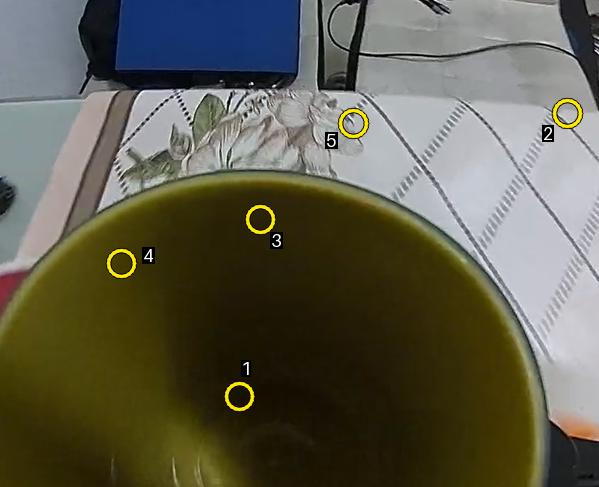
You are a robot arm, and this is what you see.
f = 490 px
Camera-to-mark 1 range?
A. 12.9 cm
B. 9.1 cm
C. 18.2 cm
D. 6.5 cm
A
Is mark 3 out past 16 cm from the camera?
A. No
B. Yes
A
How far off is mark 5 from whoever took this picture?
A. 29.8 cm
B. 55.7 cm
A
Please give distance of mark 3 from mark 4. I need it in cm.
2.3 cm
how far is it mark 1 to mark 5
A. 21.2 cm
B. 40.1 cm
A
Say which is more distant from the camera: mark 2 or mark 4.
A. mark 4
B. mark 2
B
